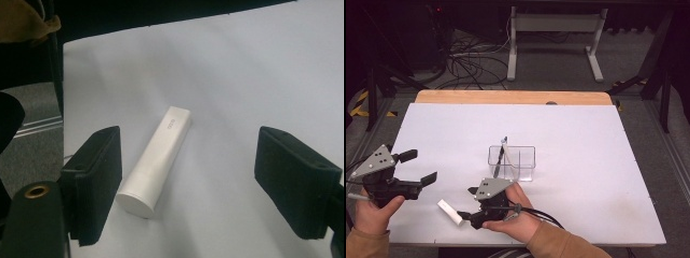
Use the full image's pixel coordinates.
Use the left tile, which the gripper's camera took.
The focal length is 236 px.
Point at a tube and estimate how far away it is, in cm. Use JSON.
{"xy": [155, 162], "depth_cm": 16.1}
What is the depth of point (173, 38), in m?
0.318
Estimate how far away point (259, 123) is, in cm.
20.9
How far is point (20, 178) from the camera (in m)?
0.960
